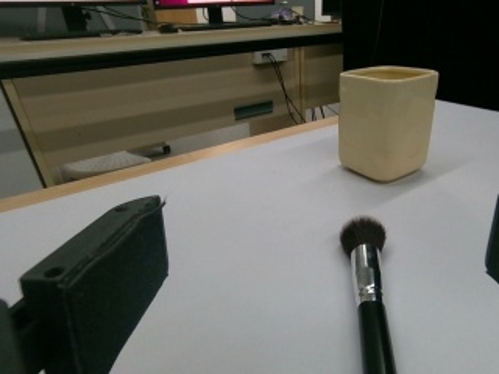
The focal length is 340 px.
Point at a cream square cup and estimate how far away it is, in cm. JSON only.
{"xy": [387, 92], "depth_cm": 31.9}
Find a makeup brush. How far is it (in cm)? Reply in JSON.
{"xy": [364, 232], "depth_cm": 25.0}
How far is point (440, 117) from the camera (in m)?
0.58
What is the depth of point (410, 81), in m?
0.32
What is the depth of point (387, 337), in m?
0.18
